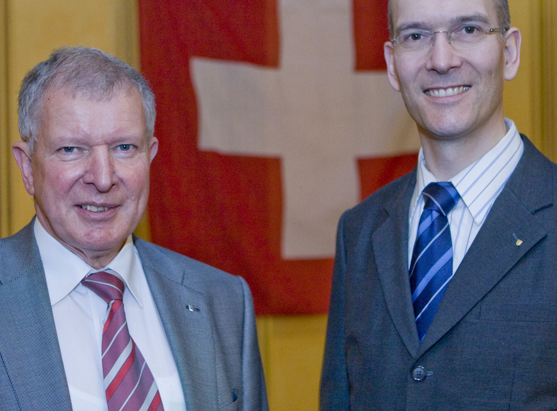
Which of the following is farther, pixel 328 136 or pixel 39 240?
pixel 328 136

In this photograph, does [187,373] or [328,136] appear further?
[328,136]

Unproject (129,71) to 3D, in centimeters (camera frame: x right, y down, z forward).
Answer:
(-28, -25, 143)

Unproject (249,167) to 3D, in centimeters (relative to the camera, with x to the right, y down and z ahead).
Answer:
(-13, -16, 329)

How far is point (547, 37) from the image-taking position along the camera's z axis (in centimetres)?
427

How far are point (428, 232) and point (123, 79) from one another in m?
0.66

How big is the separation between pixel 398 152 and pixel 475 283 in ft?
7.64

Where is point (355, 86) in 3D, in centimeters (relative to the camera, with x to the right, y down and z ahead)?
(36, -55, 357)

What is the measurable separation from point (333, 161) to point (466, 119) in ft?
6.79

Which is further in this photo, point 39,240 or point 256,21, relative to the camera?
point 256,21

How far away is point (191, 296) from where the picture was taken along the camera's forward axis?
155 cm

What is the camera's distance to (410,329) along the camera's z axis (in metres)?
1.41

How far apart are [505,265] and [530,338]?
0.14 m

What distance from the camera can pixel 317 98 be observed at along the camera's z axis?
349 centimetres

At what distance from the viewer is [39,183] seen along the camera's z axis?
1.41 metres

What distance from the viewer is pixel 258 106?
333 centimetres

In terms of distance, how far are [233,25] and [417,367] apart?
7.16 feet

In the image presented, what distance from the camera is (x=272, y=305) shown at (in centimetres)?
338

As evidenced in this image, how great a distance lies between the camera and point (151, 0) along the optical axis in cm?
306

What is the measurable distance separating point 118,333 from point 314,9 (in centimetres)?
244

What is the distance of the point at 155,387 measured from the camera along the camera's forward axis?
1362mm
